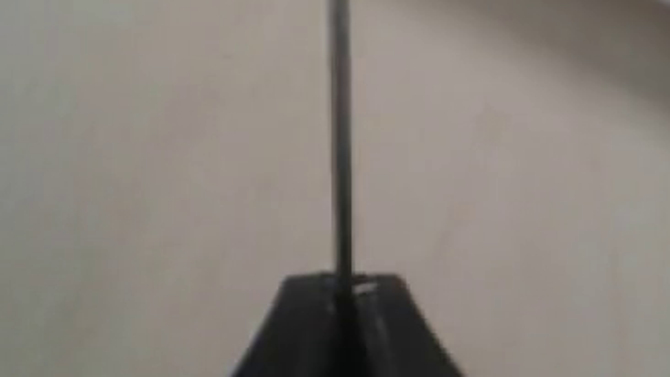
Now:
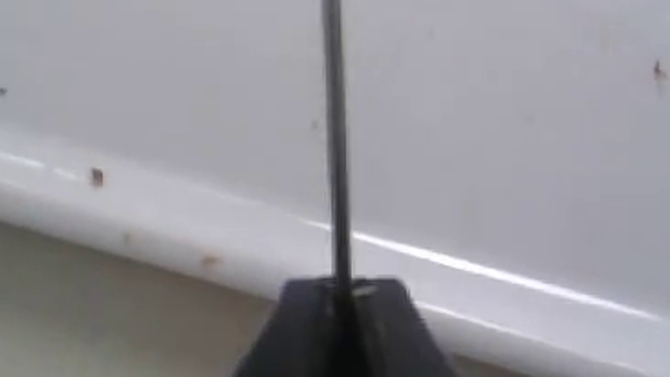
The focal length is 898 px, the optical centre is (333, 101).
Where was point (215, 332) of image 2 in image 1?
out of view
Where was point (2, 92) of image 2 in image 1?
out of view
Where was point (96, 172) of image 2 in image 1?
out of view
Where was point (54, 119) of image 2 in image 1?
out of view
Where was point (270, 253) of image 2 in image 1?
out of view
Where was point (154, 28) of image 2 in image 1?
out of view
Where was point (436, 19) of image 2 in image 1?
out of view
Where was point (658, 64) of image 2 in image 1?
out of view
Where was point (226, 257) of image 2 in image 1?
out of view
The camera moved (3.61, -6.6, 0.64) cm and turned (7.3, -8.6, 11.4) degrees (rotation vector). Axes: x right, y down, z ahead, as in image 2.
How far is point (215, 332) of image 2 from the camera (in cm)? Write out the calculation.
In image 1: out of view, so can't triangulate
Depth by eye ≈ 17.5 cm
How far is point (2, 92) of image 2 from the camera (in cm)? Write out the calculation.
In image 1: out of view, so can't triangulate
Depth by eye ≈ 19.4 cm
